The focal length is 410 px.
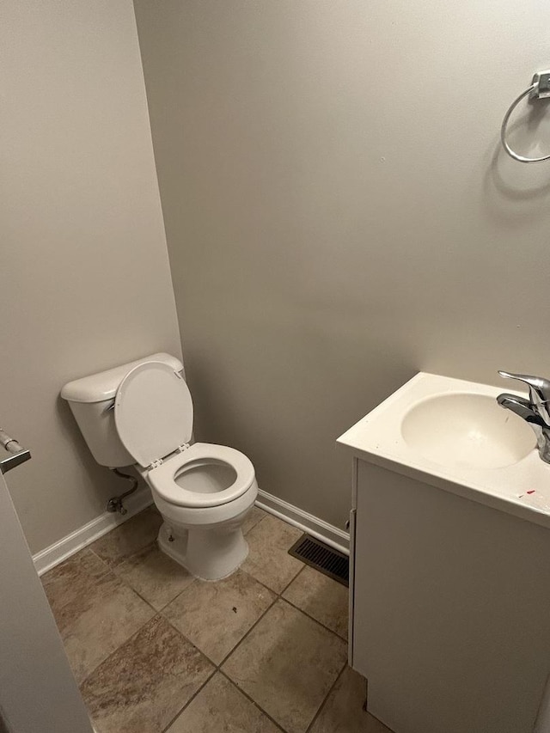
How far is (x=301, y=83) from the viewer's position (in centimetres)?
123

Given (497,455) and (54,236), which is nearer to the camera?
(497,455)

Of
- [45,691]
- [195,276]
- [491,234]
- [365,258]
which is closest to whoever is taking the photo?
[45,691]

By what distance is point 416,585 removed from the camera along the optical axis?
907mm

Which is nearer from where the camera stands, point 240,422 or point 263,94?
point 263,94

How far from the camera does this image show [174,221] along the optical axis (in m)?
1.77

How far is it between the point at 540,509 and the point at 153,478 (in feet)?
4.17

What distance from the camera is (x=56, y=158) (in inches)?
56.9

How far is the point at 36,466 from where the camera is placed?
5.29ft

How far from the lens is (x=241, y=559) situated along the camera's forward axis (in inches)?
65.9

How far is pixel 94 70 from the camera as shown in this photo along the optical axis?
148 centimetres

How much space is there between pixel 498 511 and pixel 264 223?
1.16 metres

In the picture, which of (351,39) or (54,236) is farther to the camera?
(54,236)

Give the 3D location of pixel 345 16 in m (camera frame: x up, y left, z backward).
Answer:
(0.93, -0.19, -1.09)

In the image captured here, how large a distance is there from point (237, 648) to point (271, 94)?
181 cm

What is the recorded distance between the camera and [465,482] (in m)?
0.76

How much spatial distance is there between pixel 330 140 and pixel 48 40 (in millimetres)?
1012

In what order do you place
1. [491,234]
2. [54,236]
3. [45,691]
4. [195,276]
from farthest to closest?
[195,276]
[54,236]
[491,234]
[45,691]

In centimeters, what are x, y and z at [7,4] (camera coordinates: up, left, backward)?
(111, 82, -125)

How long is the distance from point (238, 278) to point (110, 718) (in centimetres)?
149

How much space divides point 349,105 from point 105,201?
99 cm

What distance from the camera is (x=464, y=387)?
3.73ft

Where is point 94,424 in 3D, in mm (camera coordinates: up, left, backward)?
(-222, 695, -1574)
